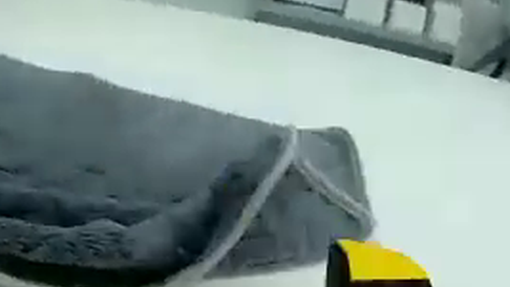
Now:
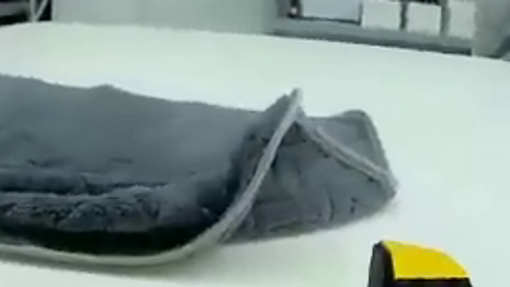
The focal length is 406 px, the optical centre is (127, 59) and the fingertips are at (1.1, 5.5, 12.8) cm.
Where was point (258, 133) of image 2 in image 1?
[245, 173]
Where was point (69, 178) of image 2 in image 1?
[40, 197]
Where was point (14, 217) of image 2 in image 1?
out of view
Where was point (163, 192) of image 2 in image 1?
[138, 231]
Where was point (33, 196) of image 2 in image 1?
[0, 221]
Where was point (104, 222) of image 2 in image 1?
[74, 259]
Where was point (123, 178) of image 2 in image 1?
[97, 198]
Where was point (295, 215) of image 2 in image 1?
[272, 253]
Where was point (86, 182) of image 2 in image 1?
[58, 204]
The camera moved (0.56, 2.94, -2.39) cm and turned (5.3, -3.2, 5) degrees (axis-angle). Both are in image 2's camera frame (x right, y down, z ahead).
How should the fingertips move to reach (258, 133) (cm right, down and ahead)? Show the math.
Same point in image 1: (245, 173)
Lens distortion: small
Without the rotation = (245, 173) rotated by (-5.3, 3.2, -5) degrees = (286, 205)
Shift in y = 205 - 133 = 72 px
Pixels from centre = 205 - 59 = 146 px
Depth = (focal length × move down - pixels from centre × move ahead) / shift = (406 × 2.94 - 146 × (-2.39)) / 72 = (1193.64 - (-348.94)) / 72 = 1542.58 / 72 = 21.4 cm
Right of the camera ≈ 7.3 cm
Down from the camera ≈ 4.1 cm
Offset = (right, down, depth) - fingertips = (7.3, 4.1, 21.4) - (1.1, 5.5, 12.8) = (6.2, -1.4, 8.6) cm
Would the fingertips close on that exact spot? no
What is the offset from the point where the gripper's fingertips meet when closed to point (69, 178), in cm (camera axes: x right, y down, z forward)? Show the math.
Same point in image 1: (40, 197)
Lens distortion: small
Without the rotation = (40, 197) rotated by (-5.3, 3.2, -5) degrees = (75, 245)
Shift in y = 245 - 178 = 67 px
Pixels from centre = 245 - 59 = 186 px
Depth = (focal length × move down - pixels from centre × move ahead) / shift = (406 × 2.94 - 186 × (-2.39)) / 67 = (1193.64 - (-444.54)) / 67 = 1638.18 / 67 = 24.5 cm
Right of the camera ≈ -3.6 cm
Down from the camera ≈ 7.5 cm
Offset = (right, down, depth) - fingertips = (-3.6, 7.5, 24.5) - (1.1, 5.5, 12.8) = (-4.7, 2.0, 11.7) cm
Would the fingertips close on that exact spot? no
